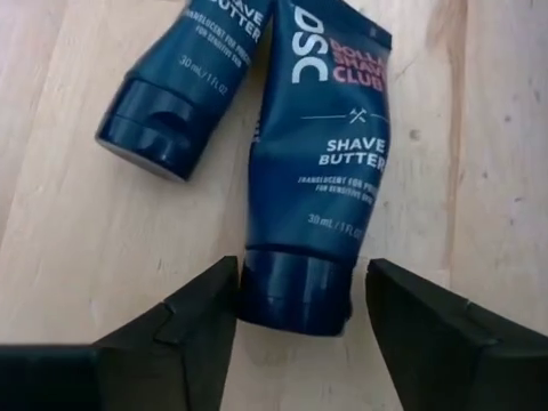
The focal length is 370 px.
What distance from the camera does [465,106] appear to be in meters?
0.124

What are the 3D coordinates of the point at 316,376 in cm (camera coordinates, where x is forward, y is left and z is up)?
(10.7, -1.2, -4.9)

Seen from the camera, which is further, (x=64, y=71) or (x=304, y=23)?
(x=64, y=71)

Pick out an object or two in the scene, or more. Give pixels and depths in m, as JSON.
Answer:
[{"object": "dark-blue shave-butter tube", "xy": [319, 171], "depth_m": 0.091}]

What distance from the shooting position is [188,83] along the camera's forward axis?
0.320ft

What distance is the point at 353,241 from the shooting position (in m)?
0.091

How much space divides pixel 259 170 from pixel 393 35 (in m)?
0.074

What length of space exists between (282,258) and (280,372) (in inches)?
1.60

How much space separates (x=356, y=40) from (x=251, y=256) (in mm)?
66

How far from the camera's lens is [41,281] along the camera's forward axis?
0.358 feet

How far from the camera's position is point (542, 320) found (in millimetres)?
112

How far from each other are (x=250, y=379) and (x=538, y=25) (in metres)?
0.152

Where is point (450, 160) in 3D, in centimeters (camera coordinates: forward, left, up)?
(12.0, -5.7, 1.4)

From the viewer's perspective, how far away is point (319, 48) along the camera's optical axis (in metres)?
0.097

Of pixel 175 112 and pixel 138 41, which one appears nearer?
pixel 175 112

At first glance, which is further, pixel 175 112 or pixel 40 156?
pixel 40 156

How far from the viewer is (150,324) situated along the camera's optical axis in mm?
65

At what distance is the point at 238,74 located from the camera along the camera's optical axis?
10.4cm
